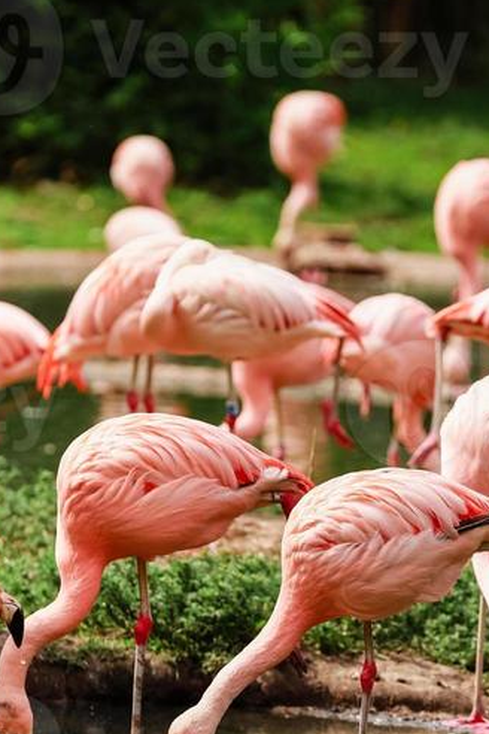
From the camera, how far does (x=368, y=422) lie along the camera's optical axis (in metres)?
20.8

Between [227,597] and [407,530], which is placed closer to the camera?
[407,530]

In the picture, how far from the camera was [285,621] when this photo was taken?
1126 centimetres

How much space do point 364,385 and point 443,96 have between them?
91.3ft

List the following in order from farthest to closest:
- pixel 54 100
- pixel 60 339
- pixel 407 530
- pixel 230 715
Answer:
pixel 54 100
pixel 60 339
pixel 230 715
pixel 407 530

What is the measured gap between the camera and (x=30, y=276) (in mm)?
29473

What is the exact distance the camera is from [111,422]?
12361 millimetres

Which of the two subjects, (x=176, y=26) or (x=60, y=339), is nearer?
(x=60, y=339)

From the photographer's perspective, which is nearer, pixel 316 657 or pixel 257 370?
pixel 316 657

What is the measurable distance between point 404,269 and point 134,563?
16223 mm

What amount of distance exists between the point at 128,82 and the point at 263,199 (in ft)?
5.61

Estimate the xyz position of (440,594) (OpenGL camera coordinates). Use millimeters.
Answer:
(479, -556, -11436)

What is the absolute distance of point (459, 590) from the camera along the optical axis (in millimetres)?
14402

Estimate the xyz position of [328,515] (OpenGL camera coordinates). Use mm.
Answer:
(200, -353, -11144)

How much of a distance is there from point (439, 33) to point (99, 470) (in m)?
37.9

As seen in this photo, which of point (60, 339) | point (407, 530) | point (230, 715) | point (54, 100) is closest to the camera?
point (407, 530)

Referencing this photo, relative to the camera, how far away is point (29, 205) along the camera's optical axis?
116 ft

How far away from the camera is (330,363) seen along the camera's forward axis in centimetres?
1769

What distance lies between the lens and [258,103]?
1466 inches

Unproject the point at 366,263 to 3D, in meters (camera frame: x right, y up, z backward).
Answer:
(0.78, 0.67, -30.08)

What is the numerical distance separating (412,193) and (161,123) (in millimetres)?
2231

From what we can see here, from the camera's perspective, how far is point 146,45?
36854 mm

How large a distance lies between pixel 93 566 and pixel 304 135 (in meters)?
17.1
